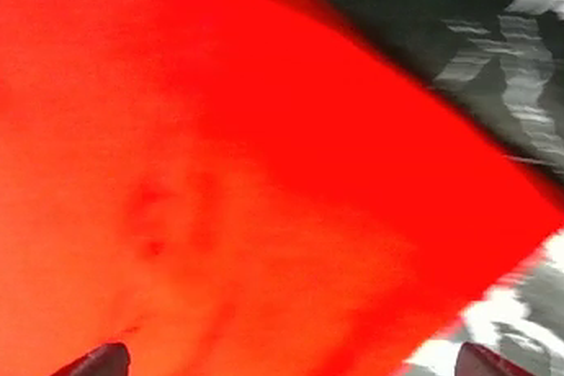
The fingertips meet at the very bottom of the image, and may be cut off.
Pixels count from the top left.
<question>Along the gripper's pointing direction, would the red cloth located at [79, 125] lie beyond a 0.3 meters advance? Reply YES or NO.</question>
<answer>NO</answer>
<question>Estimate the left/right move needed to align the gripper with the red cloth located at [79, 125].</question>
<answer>9.0 centimeters to the left</answer>
